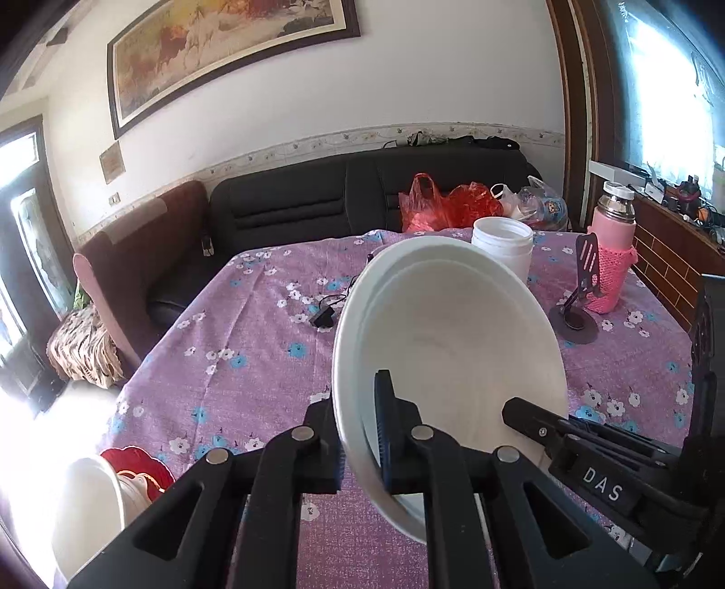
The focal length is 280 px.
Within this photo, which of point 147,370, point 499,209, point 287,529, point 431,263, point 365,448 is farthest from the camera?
point 499,209

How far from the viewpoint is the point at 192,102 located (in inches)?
46.51

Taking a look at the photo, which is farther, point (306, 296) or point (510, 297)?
point (306, 296)

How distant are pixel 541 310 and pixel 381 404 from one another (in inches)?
5.13

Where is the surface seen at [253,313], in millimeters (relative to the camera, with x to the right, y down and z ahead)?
(-175, 13, 425)

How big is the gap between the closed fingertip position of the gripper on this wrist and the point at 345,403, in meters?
0.039

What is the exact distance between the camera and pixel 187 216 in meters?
1.364

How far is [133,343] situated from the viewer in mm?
997

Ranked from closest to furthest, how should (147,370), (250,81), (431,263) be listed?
(431,263) → (147,370) → (250,81)

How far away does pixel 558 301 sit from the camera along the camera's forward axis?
1.129ft

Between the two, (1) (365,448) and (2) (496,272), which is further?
(2) (496,272)

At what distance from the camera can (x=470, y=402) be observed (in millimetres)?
159

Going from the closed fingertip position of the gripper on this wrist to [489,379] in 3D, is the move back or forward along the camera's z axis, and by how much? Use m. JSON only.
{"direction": "forward", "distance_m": 0.034}

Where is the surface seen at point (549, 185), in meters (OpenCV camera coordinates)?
(1.207, -0.771, 1.369)

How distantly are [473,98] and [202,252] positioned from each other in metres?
1.778

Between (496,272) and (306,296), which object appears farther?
(306,296)

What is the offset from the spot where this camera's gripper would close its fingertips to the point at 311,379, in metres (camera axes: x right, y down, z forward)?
(-0.057, 0.049, 0.176)

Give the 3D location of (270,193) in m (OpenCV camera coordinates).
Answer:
(-0.487, -0.598, 1.345)

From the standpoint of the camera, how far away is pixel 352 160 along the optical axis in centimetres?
129.6

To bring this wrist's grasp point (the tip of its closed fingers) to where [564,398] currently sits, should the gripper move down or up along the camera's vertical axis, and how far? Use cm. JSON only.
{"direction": "down", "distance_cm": 2.3}

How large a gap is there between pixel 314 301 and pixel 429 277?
1.010 feet

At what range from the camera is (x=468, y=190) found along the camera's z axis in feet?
3.272

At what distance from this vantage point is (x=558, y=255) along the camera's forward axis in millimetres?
439

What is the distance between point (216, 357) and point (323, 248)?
0.316 metres

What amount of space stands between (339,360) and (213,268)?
56.32 inches

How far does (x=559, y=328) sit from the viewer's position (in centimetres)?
30.3

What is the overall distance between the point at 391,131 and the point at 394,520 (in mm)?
1647
